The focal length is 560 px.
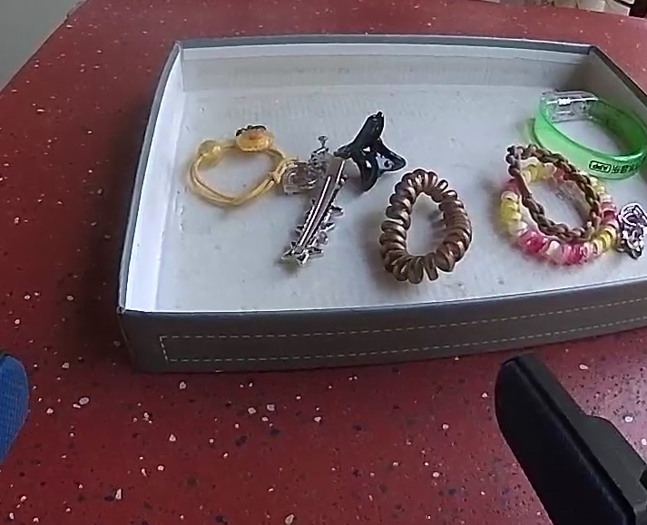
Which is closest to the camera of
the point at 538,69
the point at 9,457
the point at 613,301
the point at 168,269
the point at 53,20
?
the point at 9,457

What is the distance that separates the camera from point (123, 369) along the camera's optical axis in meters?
0.203

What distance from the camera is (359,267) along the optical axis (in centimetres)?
24.0

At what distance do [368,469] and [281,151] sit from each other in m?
0.169

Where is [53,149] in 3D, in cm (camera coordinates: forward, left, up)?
(30.1, 16.1, 6.5)

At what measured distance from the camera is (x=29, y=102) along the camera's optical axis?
337mm

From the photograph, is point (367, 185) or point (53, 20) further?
point (53, 20)

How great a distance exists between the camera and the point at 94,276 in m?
0.236

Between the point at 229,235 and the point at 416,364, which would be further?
the point at 229,235

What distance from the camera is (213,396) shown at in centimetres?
19.7

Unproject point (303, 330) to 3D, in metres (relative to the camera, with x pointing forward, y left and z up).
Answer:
(0.186, 0.006, -0.023)

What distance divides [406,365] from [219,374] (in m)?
0.071

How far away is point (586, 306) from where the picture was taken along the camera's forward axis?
0.200 meters

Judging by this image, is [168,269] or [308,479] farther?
[168,269]

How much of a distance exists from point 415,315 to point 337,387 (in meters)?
0.041

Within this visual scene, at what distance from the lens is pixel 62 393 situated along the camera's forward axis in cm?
19.3

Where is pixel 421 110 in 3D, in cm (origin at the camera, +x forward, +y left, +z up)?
(33.0, -6.1, 9.1)

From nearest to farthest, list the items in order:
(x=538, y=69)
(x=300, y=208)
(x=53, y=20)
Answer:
(x=300, y=208) → (x=538, y=69) → (x=53, y=20)

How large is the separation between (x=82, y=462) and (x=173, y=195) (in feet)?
0.463

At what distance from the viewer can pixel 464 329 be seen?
19.7cm

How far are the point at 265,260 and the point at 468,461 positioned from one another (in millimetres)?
119

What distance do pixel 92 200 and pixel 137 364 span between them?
0.113 meters

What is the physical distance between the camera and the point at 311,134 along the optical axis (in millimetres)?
307
